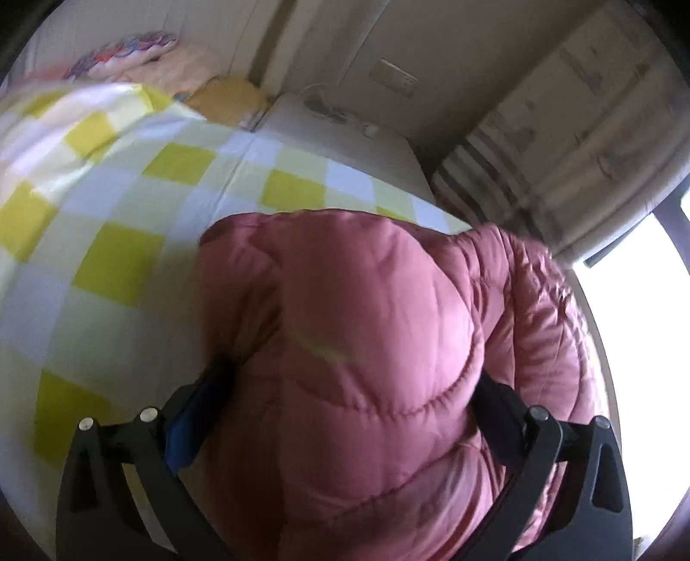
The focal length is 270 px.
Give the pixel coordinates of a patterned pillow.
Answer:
(125, 52)

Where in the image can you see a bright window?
(638, 324)

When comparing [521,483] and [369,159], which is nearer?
[521,483]

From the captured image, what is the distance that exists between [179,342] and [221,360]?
36 millimetres

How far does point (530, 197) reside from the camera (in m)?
0.565

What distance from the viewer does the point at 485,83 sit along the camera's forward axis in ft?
2.214

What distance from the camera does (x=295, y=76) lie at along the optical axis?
0.697m

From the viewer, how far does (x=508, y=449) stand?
0.197 ft

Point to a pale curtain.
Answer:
[561,130]

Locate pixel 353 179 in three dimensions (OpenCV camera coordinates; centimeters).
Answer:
(0.7, -9.1, 21.5)

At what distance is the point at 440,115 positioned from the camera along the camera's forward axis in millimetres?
818

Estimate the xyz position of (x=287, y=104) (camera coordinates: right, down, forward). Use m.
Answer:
(-0.171, -0.540, 0.646)

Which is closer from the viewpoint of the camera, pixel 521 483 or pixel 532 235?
pixel 521 483

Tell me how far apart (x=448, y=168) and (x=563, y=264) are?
1.557 ft

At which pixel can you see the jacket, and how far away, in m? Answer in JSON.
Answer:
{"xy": [367, 345], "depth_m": 0.065}

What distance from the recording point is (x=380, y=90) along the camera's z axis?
75.4 centimetres

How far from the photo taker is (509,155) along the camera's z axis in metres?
0.623

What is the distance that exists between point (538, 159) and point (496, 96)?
392 mm

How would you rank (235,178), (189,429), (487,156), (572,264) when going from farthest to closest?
(487,156), (572,264), (235,178), (189,429)

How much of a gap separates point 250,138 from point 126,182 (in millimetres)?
107

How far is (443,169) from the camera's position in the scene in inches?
30.48
